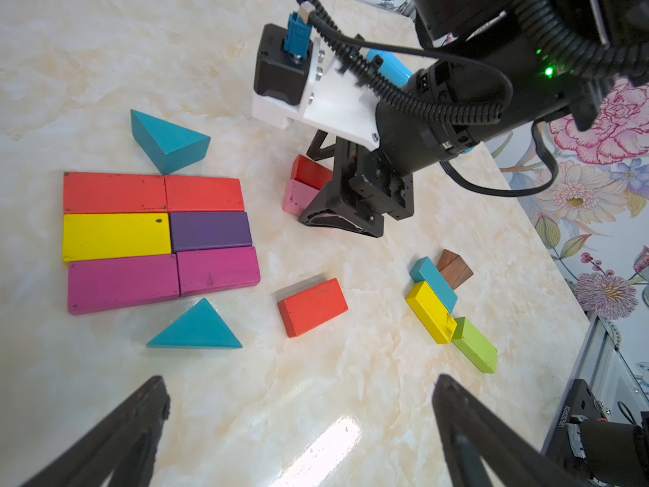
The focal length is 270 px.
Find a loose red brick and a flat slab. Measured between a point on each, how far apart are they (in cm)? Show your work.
Loose red brick: pixel (312, 308), depth ≈ 23.2 cm
Flat slab: pixel (161, 237), depth ≈ 19.5 cm
Offset across the image ≈ 12.3 cm
Depth offset = 23.2 - 19.5 = 3.7 cm
Straight-line distance = sqrt(offset across the image^2 + depth offset^2) = sqrt(12.3^2 + 3.7^2) = 12.8 cm
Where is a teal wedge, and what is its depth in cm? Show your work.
Pixel: (169, 139)
Edges: (156, 166), (171, 123)
Apparent span = sqrt((171 - 156)^2 + (166 - 123)^2) = 46 px
Physical span ≈ 3.4 cm
Distance from the camera = focal length * physical span / apparent span = 270 * 3.4 / 46 = 20.0 cm
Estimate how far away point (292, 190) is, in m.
0.269
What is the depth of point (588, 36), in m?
0.121
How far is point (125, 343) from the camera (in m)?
0.176
